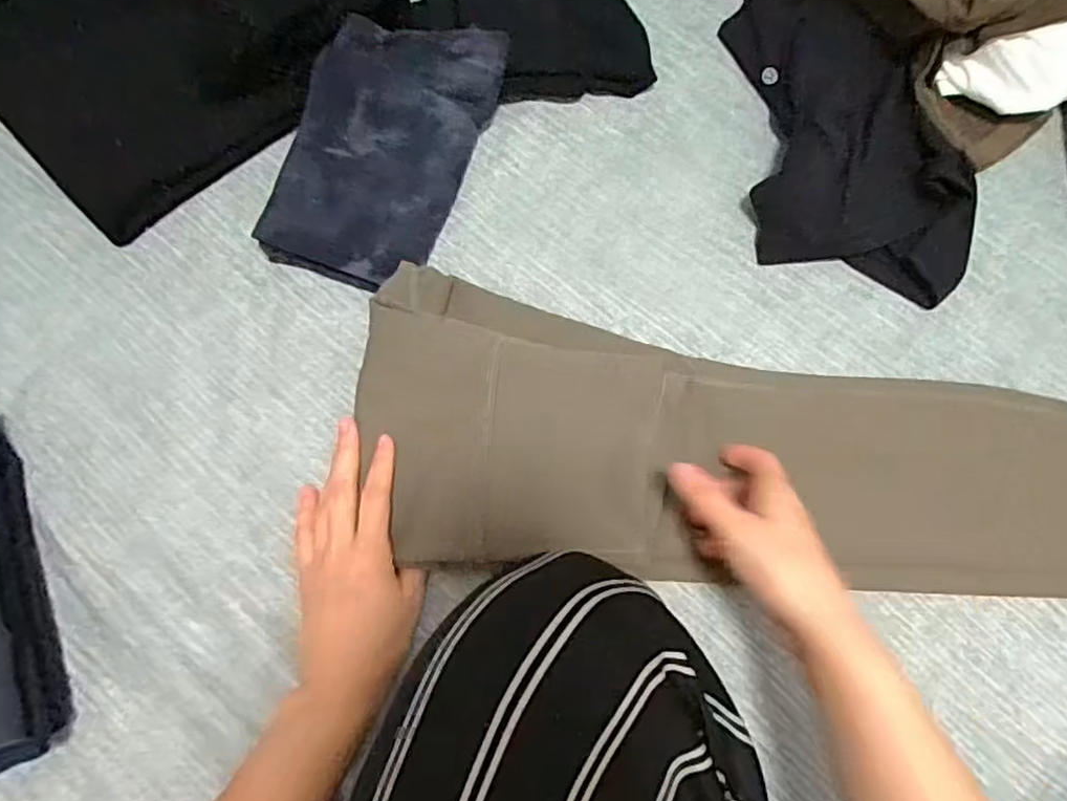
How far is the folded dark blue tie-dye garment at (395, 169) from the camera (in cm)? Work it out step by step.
Opposite edges: (457, 29), (362, 290)
Real size ~ 21.6 cm
Size in pixels = sqrt((457 - 362)**2 + (290 - 29)**2) = 278 px
Focal length ~ 690 px
Depth = focal length * real size / size in pixels = 690 * 21.6 / 278 = 53.6 cm
